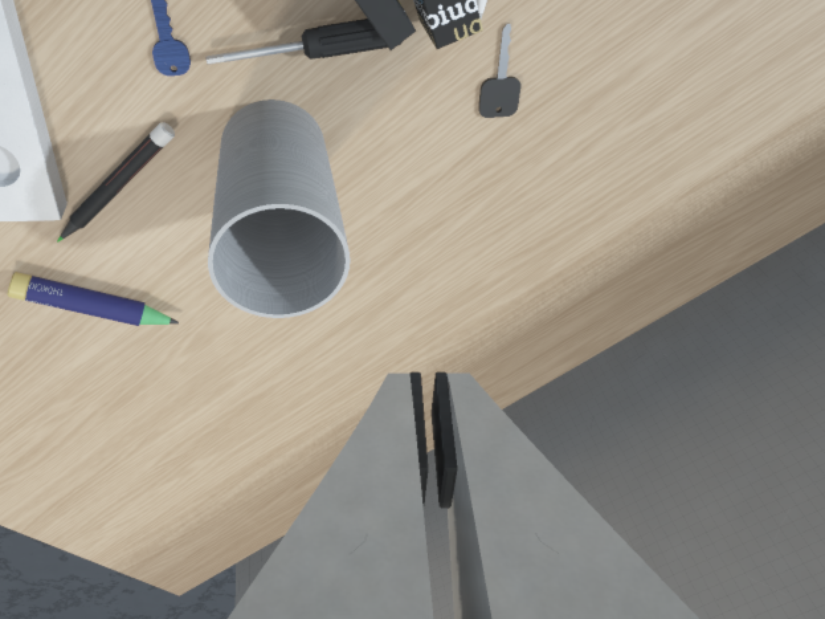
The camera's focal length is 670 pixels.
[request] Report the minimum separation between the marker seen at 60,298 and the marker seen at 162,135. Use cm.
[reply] about 3 cm
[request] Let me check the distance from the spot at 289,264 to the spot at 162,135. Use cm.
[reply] about 11 cm
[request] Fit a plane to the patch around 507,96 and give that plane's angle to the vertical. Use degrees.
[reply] about 90°
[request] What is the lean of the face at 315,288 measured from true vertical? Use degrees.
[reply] about 1°
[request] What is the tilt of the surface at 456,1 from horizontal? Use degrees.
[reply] about 0°
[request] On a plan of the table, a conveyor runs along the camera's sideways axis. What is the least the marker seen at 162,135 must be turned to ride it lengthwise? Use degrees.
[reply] about 39°
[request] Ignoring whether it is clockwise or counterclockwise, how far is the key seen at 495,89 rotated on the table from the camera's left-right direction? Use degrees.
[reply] about 88°
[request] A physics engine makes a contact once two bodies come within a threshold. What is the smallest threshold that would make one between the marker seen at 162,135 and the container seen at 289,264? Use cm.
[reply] about 3 cm
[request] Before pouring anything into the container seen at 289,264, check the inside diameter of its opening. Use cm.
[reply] about 7 cm
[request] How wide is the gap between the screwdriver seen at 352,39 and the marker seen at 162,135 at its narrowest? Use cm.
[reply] about 5 cm
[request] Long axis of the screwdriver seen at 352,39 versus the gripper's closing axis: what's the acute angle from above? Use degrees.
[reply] about 6°
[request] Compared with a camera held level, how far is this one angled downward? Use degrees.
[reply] about 48°
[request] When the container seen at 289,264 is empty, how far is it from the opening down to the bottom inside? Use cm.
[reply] about 12 cm
